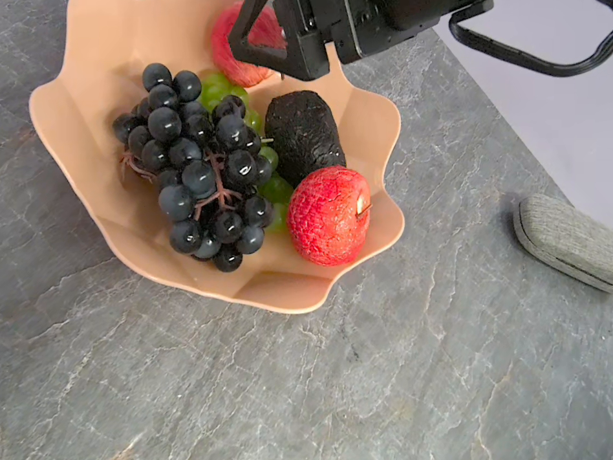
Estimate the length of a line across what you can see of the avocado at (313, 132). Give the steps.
Physical size ≈ 4.7 cm
Edge pixels: (272, 146), (336, 125)
Size in the image = √((336 - 272)² + (146 - 125)²) = 67 px
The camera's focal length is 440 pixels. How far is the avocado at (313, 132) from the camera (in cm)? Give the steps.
Distance = focal length × physical size / size in the image = 440 × 4.7 / 67 = 30.9 cm
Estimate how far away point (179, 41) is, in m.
0.334
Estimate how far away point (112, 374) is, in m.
0.267
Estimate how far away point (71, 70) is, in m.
0.273
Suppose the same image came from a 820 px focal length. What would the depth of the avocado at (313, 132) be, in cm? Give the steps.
Distance = focal length × physical size / size in the image = 820 × 4.7 / 67 = 57.5 cm
